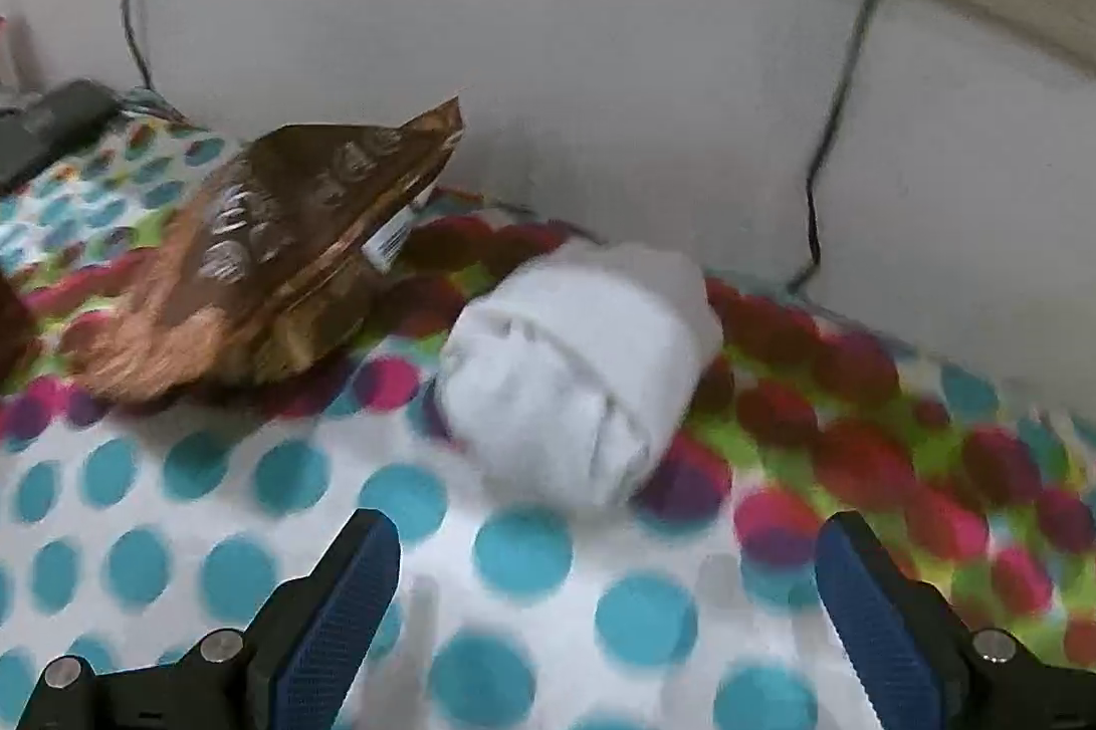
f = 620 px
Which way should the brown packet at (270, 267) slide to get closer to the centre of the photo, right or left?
right
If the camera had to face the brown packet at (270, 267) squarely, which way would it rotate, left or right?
left
